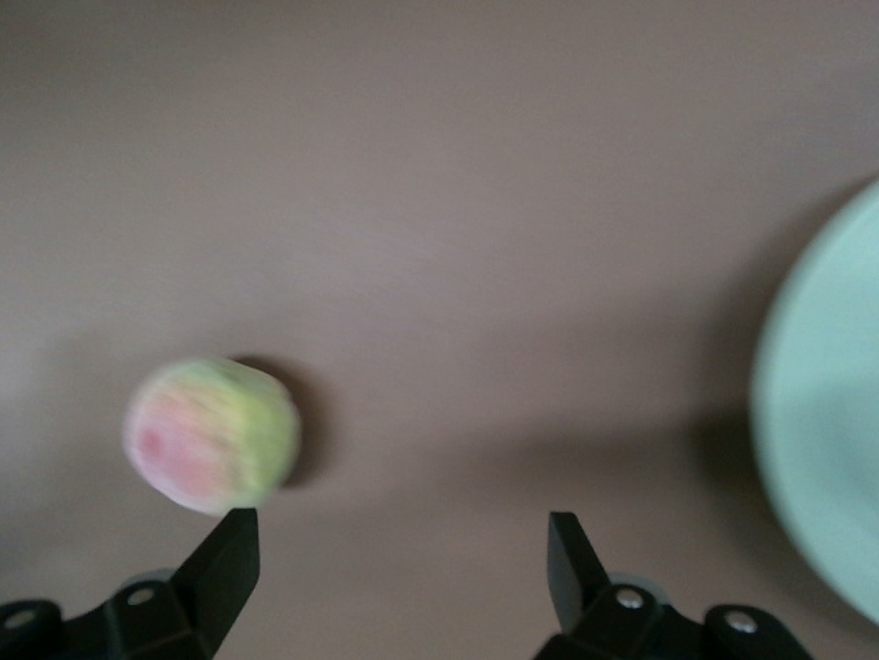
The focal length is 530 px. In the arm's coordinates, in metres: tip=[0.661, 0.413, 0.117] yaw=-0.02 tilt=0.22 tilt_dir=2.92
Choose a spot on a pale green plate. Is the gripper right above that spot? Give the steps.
Pale green plate: at (816, 374)
Where the gripper would land: (468, 429)
Gap right in the image ~ 0.157 m
Gap up in the image ~ 0.033 m
Image right, in the arm's axes = (cos(yaw), sin(yaw)) = (cos(-0.02), sin(-0.02)) = (1.000, -0.020)
Image up, in the arm's axes = (-sin(yaw), cos(yaw)) = (0.020, 1.000)
Move = gap right * image right + gap up * image up = 0.157 * (1.000, -0.020) + 0.033 * (0.020, 1.000) = (0.158, 0.030) m
Target = tip + move = (0.661, 0.413) + (0.158, 0.030) = (0.819, 0.443) m
Length of the move = sqrt(0.158**2 + 0.030**2) = 0.161 m
Lined up (within 0.02 m)? 0.161 >= 0.02, so no
